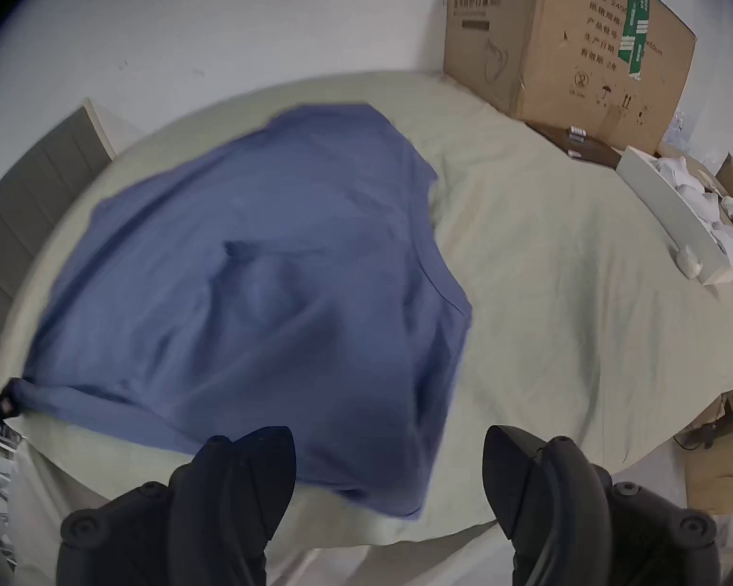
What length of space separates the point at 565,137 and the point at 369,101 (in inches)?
17.07

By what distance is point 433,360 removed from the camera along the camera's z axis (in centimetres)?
16.1

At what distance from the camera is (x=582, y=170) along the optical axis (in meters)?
0.326

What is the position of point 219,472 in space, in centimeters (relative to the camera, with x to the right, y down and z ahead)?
(-4.7, 5.4, 6.3)

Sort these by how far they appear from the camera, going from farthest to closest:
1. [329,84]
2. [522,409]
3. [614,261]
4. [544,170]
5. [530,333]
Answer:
[329,84] → [544,170] → [614,261] → [530,333] → [522,409]

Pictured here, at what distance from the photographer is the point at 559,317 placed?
17.8 centimetres

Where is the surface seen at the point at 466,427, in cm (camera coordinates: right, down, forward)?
(6.0, 8.1, 14.0)

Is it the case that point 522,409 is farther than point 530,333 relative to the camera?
No

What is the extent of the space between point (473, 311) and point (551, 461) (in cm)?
13.7

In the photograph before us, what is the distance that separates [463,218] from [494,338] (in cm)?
12.9

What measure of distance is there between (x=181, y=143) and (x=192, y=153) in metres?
0.161

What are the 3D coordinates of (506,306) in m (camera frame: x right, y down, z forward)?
(0.108, 0.009, 0.189)

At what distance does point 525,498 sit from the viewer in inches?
2.51

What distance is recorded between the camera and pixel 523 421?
137 millimetres

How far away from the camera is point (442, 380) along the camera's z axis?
0.499 ft

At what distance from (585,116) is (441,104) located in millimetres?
331

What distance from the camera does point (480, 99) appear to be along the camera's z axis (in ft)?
1.760

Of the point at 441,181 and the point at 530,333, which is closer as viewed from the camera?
the point at 530,333

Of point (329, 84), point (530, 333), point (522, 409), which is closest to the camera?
point (522, 409)

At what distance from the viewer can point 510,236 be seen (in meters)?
0.233

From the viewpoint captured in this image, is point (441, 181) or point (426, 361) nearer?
point (426, 361)

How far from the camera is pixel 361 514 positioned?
117mm

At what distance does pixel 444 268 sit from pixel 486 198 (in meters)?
0.129
